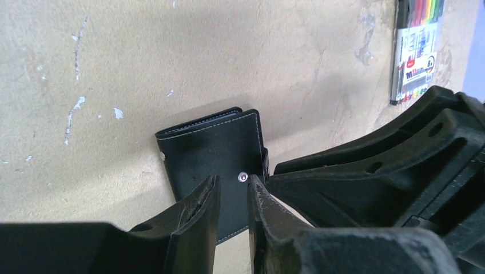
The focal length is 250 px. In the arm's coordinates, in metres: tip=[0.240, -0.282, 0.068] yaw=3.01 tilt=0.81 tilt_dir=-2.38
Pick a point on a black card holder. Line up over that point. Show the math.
Black card holder: pixel (211, 145)
Spot straight below the gripper: (202, 161)
Error right in the image ~ 0.008 m
Error up in the image ~ 0.011 m
Image right, in the arm's axes = (cos(yaw), sin(yaw)) = (cos(3.01), sin(3.01)) = (-0.991, 0.131)
Image up, in the arm's axes = (-sin(yaw), cos(yaw)) = (-0.131, -0.991)
Move = error right * image right + error up * image up = 0.008 * (-0.991, 0.131) + 0.011 * (-0.131, -0.991) = (-0.009, -0.010) m
Target = tip + move = (0.240, -0.282) + (-0.009, -0.010) = (0.231, -0.292) m
Distance to move = sqrt((-0.009)**2 + (-0.010)**2) = 0.013 m
Lined up before moving (within 0.02 m)? 0.013 < 0.02, so yes
